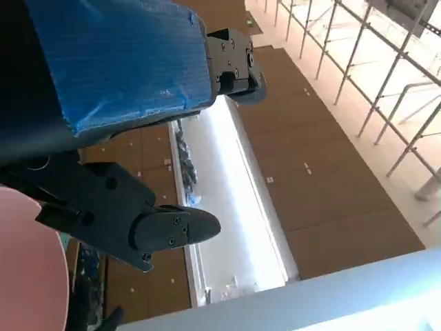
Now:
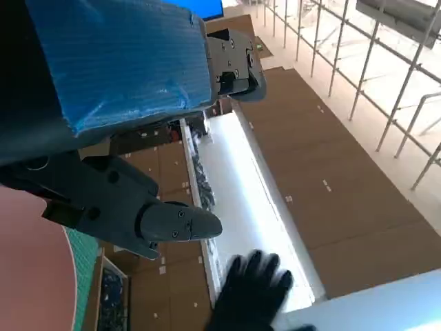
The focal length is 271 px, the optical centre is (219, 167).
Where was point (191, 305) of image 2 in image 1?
[168, 281]
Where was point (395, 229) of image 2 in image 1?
[369, 214]
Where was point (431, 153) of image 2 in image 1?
[408, 142]
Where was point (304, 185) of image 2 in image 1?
[285, 168]
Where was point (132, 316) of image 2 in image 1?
[109, 290]
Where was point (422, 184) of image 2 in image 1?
[397, 171]
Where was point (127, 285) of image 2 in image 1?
[104, 260]
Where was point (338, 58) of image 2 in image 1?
[328, 40]
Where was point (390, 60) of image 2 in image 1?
[378, 46]
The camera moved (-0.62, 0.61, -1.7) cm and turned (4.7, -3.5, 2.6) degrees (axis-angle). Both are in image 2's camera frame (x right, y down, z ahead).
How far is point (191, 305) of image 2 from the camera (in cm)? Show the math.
In image 1: (168, 281)
Lens distortion: small
With the camera's turn undone = (168, 281) rotated by (-4.7, 3.5, -2.6) degrees = (189, 309)
Parallax in y = 309 − 305 = 4 px, too small to triangulate
Depth ≈ 144.3 cm
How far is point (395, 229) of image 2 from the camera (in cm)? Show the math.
In image 1: (369, 214)
Lens distortion: small
With the camera's turn undone = (369, 214) rotated by (-4.7, 3.5, -2.6) degrees = (397, 232)
Parallax in y = 232 − 229 = 3 px, too small to triangulate
Depth ≈ 150.3 cm
